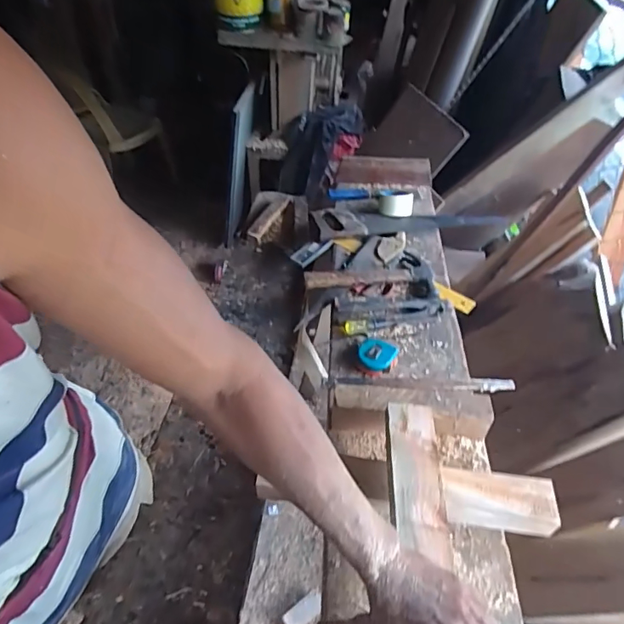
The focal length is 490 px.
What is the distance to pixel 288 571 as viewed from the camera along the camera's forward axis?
134.7cm

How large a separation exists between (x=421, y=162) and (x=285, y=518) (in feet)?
3.549

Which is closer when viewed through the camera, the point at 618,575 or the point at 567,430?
the point at 618,575

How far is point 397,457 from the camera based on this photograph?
26.71 inches

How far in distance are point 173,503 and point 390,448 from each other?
1.211 feet

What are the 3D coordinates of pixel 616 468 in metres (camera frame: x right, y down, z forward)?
(0.668, 0.342, 1.068)

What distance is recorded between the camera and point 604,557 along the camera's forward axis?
102.1 centimetres

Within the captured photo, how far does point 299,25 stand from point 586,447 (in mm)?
1444

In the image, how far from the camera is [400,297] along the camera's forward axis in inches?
41.01

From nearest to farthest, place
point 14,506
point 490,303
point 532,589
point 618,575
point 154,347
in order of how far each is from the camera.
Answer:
point 154,347, point 14,506, point 618,575, point 532,589, point 490,303

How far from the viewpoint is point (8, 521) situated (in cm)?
36.4

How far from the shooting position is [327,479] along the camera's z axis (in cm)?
47.8

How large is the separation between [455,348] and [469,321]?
703 mm

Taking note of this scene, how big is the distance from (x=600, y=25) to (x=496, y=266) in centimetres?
93.1

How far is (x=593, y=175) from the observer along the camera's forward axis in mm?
1557

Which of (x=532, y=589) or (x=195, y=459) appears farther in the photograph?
(x=532, y=589)

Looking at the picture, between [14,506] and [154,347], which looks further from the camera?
[14,506]

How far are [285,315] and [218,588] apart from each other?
53.8cm

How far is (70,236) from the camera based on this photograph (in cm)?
23.1

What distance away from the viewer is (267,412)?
17.14 inches

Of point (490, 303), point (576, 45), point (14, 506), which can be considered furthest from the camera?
point (576, 45)

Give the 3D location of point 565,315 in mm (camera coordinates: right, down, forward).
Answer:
(713, 11, 1367)

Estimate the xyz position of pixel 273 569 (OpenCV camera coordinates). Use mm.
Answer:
(-107, 714, 1352)
